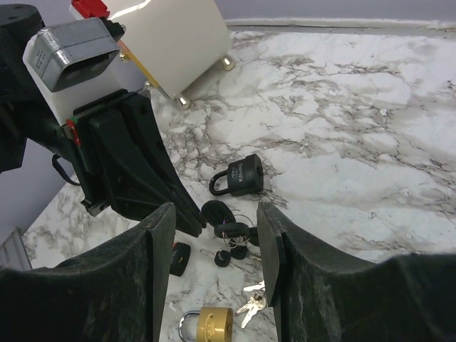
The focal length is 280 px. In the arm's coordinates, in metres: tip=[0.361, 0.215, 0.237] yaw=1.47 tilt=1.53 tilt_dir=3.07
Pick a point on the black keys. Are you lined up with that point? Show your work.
Black keys: pixel (233, 229)
Where the gripper would land if lowered vertically: (314, 294)
Error right in the image ≈ -0.021 m
Error up in the image ≈ 0.018 m
Image right, in the arm's axes = (cos(yaw), sin(yaw)) = (cos(1.47), sin(1.47)) = (0.101, 0.995)
Image up, in the arm's axes = (-sin(yaw), cos(yaw)) = (-0.995, 0.101)
Move = error right × image right + error up × image up = -0.021 × (0.101, 0.995) + 0.018 × (-0.995, 0.101) = (-0.020, -0.019) m
Target = tip + move = (0.361, 0.215) + (-0.020, -0.019) = (0.341, 0.196) m
Distance to move = √((-0.020)² + (-0.019)²) = 0.028 m
Lined up (within 0.02 m)? 0.028 ≥ 0.02, so no
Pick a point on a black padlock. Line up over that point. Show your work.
Black padlock: pixel (240, 176)
Where the gripper would land if lowered vertically: (314, 294)
Error right in the image ≈ -0.068 m
Error up in the image ≈ 0.164 m
Image right, in the arm's axes = (cos(yaw), sin(yaw)) = (cos(1.47), sin(1.47)) = (0.101, 0.995)
Image up, in the arm's axes = (-sin(yaw), cos(yaw)) = (-0.995, 0.101)
Move = error right × image right + error up × image up = -0.068 × (0.101, 0.995) + 0.164 × (-0.995, 0.101) = (-0.170, -0.051) m
Target = tip + move = (0.361, 0.215) + (-0.170, -0.051) = (0.191, 0.164) m
Distance to move = √((-0.170)² + (-0.051)²) = 0.177 m
Lined up to begin with (within 0.02 m)? 0.177 ≥ 0.02, so no
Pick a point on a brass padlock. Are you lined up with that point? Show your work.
Brass padlock: pixel (207, 325)
Where the gripper would land if lowered vertically: (314, 294)
Error right in the image ≈ -0.127 m
Error up in the image ≈ -0.023 m
Image right, in the arm's axes = (cos(yaw), sin(yaw)) = (cos(1.47), sin(1.47)) = (0.101, 0.995)
Image up, in the arm's axes = (-sin(yaw), cos(yaw)) = (-0.995, 0.101)
Move = error right × image right + error up × image up = -0.127 × (0.101, 0.995) + (-0.023) × (-0.995, 0.101) = (0.010, -0.129) m
Target = tip + move = (0.361, 0.215) + (0.010, -0.129) = (0.371, 0.086) m
Distance to move = √(0.010² + (-0.129)²) = 0.129 m
Lined up (within 0.02 m)? 0.129 ≥ 0.02, so no
